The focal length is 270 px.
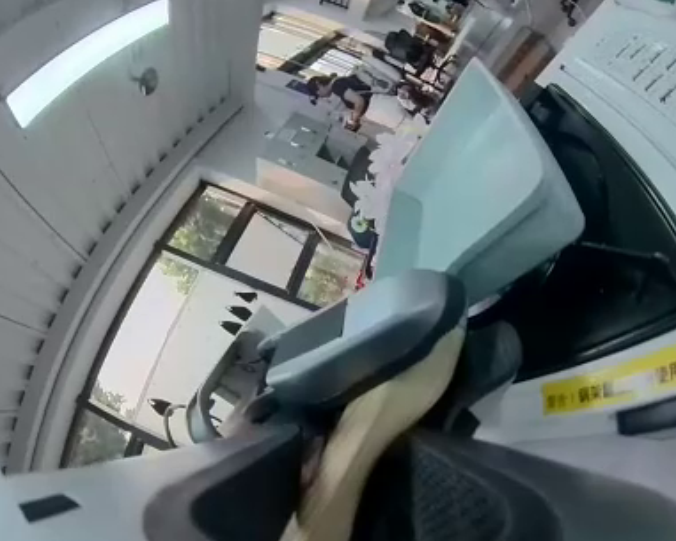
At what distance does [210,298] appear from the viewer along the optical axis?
103.19 inches

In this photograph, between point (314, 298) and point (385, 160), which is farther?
point (314, 298)

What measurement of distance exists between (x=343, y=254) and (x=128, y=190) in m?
2.460

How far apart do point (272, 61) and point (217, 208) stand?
3394 millimetres

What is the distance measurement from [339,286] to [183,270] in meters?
1.735

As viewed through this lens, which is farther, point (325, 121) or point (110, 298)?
point (325, 121)

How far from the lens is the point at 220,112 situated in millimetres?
3191

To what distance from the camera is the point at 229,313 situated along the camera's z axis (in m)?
2.612

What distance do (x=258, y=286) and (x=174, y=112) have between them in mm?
2103

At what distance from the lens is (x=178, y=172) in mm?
2744

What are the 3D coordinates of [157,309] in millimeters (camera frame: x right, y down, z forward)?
(-1846, 362, 2433)

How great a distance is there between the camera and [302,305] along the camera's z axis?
2.784 m

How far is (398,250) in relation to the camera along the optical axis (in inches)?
9.68

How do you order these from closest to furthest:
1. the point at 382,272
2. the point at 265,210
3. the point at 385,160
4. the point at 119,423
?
the point at 382,272 < the point at 385,160 < the point at 119,423 < the point at 265,210

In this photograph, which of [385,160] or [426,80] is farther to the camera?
[426,80]

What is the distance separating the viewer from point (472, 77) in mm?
178

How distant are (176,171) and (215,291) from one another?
4.639 ft

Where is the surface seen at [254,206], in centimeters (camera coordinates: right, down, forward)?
(-100.4, -77.8, 315.8)

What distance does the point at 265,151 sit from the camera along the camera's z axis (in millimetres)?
2583

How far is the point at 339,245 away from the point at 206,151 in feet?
6.513

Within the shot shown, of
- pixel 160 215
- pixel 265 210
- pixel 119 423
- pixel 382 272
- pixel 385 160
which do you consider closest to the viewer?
pixel 382 272

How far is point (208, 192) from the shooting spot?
310.2 cm

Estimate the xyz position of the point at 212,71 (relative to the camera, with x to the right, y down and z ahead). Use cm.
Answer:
(-149.9, -237.5, 268.9)
